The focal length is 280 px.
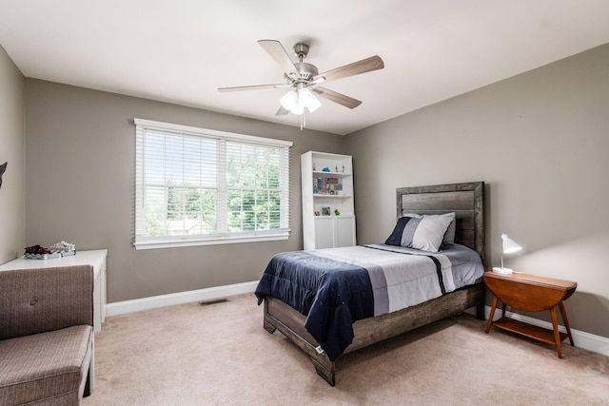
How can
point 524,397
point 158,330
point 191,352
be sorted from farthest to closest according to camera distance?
point 158,330 > point 191,352 > point 524,397

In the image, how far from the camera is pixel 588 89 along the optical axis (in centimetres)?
246

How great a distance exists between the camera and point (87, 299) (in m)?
1.85

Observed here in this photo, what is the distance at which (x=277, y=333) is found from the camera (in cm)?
273

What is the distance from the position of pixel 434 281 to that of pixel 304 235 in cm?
240

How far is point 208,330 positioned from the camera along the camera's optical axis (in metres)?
2.80

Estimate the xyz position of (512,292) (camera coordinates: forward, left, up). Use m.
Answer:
(2.52, -1.88, -0.81)

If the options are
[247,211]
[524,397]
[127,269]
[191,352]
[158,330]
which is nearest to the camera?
[524,397]

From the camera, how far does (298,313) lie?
2293mm

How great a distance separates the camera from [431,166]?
12.3 feet

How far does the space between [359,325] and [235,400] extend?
0.96m

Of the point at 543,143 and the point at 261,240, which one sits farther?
the point at 261,240

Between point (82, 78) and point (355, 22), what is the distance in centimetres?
284

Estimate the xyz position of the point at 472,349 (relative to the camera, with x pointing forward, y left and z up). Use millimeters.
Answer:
(2395, -1447, -1263)

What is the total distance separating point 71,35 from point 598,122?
4439mm

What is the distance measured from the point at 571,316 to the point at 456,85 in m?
2.55

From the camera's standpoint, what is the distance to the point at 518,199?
2895mm

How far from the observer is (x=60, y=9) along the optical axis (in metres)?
1.91

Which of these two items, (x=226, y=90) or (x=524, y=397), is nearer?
(x=524, y=397)

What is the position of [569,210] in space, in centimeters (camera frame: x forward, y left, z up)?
(255, -244, -7)

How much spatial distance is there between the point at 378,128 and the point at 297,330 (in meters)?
3.42

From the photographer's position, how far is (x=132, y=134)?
11.1 feet

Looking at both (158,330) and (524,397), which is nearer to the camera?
(524,397)
